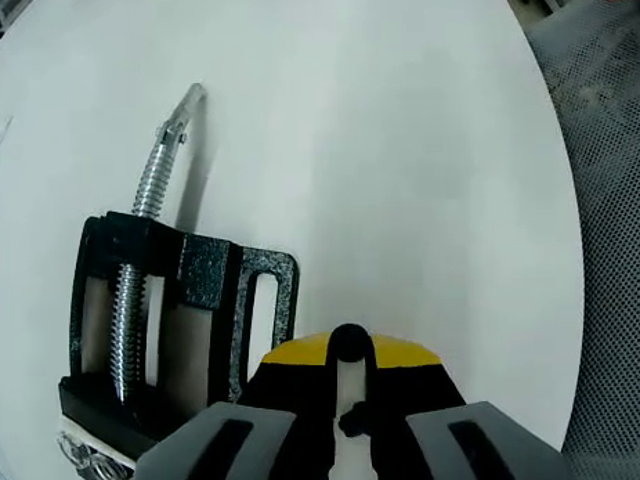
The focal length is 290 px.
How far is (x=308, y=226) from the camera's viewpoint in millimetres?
143

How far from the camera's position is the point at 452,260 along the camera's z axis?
0.139 m

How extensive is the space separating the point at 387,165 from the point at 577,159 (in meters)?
0.167

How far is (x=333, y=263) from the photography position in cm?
13.9

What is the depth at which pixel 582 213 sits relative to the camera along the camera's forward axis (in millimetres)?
153

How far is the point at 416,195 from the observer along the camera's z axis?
14.7 centimetres

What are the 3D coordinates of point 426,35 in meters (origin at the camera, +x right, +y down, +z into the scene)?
(0.081, -0.159, 0.176)

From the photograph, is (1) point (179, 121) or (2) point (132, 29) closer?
(1) point (179, 121)

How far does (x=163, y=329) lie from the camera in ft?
0.355

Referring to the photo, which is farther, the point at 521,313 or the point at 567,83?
the point at 567,83

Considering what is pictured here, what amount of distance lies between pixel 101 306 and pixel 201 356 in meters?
0.056

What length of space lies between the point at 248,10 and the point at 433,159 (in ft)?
0.637

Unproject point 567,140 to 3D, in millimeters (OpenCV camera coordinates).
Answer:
(201, -76, 164)

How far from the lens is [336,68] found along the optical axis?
0.543 ft

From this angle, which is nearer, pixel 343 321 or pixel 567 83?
pixel 343 321

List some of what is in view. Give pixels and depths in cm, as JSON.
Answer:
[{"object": "vise", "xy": [190, 291], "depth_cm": 11.3}, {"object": "dark stopper", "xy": [347, 338], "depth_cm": 12.9}]

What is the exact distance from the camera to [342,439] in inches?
4.74
